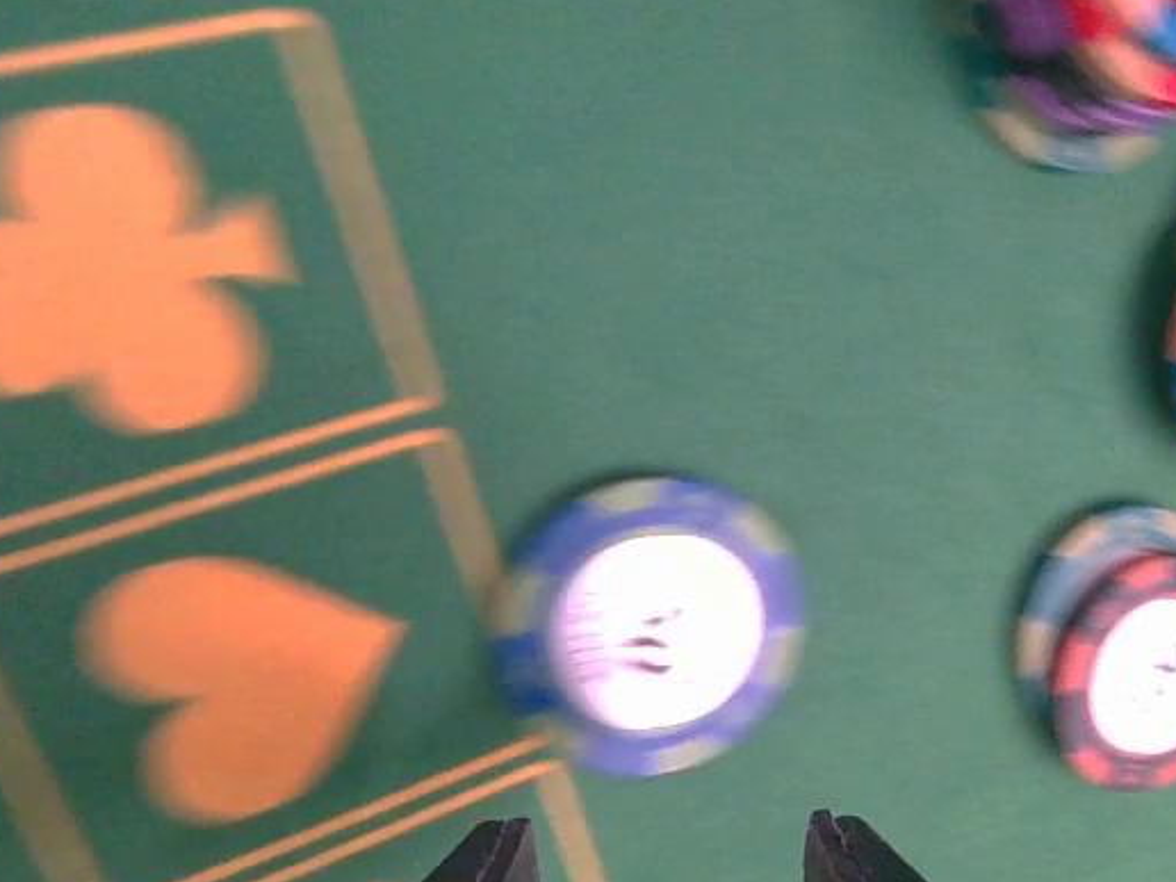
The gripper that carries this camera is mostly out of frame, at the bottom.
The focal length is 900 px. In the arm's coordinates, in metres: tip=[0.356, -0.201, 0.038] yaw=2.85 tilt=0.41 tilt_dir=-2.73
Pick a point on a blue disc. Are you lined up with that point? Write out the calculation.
Blue disc: pixel (650, 618)
Going straight down, the gripper lands at: (613, 777)
Gap right in the image ≈ 0.005 m
Gap up in the image ≈ 0.021 m
Image right, in the arm's axes = (cos(yaw), sin(yaw)) = (cos(2.85), sin(2.85)) = (-0.958, 0.287)
Image up, in the arm's axes = (-sin(yaw), cos(yaw)) = (-0.287, -0.958)
Move = gap right × image right + gap up × image up = 0.005 × (-0.958, 0.287) + 0.021 × (-0.287, -0.958) = (-0.011, -0.019) m
Target = tip + move = (0.356, -0.201) + (-0.011, -0.019) = (0.345, -0.220) m
Length of the move = √((-0.011)² + (-0.019)²) = 0.022 m
Lined up (within 0.02 m)? 0.022 ≥ 0.02, so no
